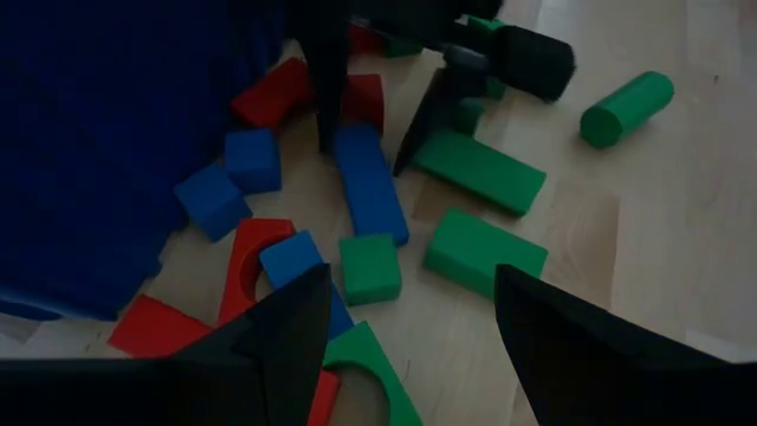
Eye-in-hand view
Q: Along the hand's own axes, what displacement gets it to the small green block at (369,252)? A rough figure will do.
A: left: 2 cm / down: 3 cm / forward: 9 cm
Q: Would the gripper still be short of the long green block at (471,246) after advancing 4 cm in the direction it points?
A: yes
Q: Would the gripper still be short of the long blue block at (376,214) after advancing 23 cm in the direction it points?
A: no
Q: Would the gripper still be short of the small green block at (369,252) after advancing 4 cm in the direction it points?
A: yes
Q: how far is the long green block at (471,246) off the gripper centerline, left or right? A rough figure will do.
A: right: 4 cm
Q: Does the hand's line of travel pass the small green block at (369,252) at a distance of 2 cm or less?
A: no
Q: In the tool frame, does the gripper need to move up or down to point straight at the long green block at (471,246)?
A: down
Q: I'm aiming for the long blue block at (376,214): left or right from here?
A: left
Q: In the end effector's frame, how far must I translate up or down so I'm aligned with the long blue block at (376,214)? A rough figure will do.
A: down: 2 cm
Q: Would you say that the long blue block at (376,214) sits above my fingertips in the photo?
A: yes
